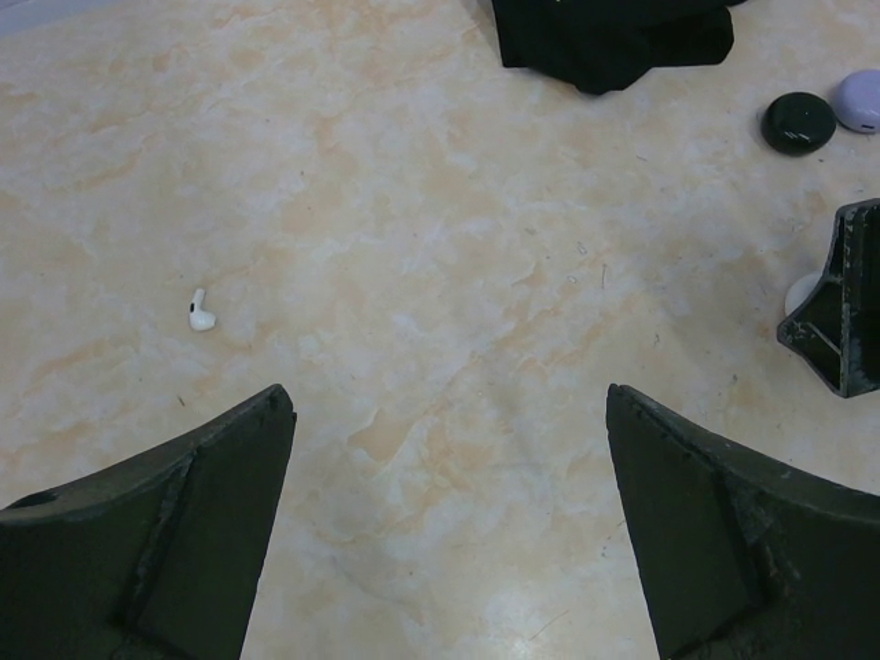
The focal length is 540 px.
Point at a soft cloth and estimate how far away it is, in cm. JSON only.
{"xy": [594, 44], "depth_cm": 38.5}
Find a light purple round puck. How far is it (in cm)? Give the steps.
Position in the image: (857, 96)
Endpoints: (855, 73), (855, 131)
Span in the image = 131 - 73 = 58 px
True span: about 4.3 cm
Depth = focal length * true span / span in the image = 540 * 4.3 / 58 = 40.0 cm
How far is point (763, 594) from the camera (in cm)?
7.5
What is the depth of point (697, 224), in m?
0.380
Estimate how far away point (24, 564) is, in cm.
5.6
